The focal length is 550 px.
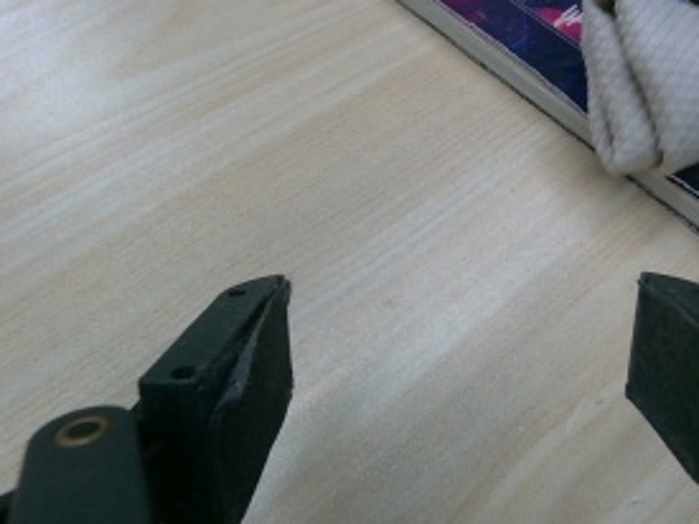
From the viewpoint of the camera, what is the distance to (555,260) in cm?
14.0

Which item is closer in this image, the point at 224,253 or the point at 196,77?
the point at 224,253

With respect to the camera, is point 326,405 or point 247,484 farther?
point 326,405

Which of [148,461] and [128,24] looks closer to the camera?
[148,461]

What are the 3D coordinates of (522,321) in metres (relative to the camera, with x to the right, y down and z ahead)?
(0.043, 0.015, 0.132)

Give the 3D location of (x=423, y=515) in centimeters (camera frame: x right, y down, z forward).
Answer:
(1.6, 5.3, 11.4)

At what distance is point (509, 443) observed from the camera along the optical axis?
119 mm

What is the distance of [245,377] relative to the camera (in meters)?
0.076

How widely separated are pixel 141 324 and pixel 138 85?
0.082 meters

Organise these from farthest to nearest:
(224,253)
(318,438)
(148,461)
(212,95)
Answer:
(212,95) > (224,253) > (318,438) > (148,461)

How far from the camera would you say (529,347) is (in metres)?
0.129

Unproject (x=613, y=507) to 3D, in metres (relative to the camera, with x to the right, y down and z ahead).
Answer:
(0.056, 0.052, 0.110)

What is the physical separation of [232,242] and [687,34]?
0.125m

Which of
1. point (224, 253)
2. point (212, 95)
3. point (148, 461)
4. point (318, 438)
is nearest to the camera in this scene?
point (148, 461)

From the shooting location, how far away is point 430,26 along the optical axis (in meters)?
0.186

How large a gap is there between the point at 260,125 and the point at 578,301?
0.340 feet

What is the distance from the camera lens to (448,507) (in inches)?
4.48

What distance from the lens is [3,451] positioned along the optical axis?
12.7cm

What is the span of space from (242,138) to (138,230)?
3.9 centimetres

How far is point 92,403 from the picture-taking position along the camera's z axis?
131 millimetres

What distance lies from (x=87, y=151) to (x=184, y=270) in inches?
2.03

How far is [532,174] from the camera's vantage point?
154 mm

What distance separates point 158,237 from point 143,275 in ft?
0.037
